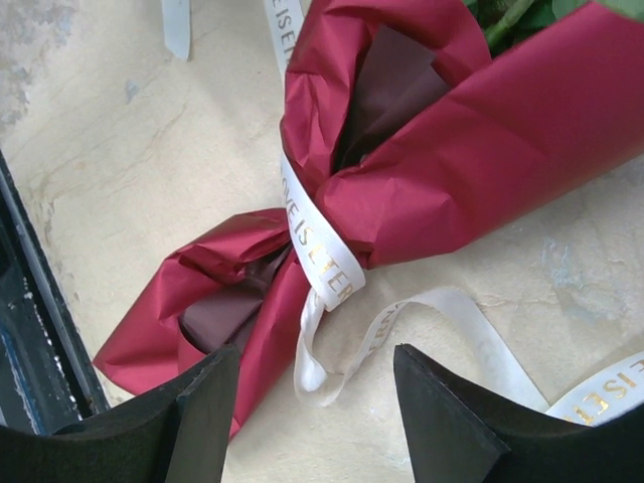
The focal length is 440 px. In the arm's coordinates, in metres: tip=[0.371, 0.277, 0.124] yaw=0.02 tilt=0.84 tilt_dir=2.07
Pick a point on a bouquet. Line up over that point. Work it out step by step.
Bouquet: at (467, 106)
Where the gripper would land: (408, 308)
Gap right in the picture ~ 0.044 m
Gap up in the picture ~ 0.086 m
Picture right, in the arm's axes = (cos(yaw), sin(yaw)) = (cos(0.02), sin(0.02)) = (1.000, 0.020)
Picture up, in the arm's axes = (-sin(yaw), cos(yaw)) = (-0.020, 1.000)
Move = gap right * picture right + gap up * picture up = 0.044 * (1.000, 0.020) + 0.086 * (-0.020, 1.000) = (0.042, 0.087) m
Target = tip + move = (0.371, 0.277) + (0.042, 0.087) = (0.413, 0.364) m
Length of the move = sqrt(0.042**2 + 0.087**2) = 0.097 m
Lined up before moving (within 0.02 m)? 0.097 >= 0.02, so no
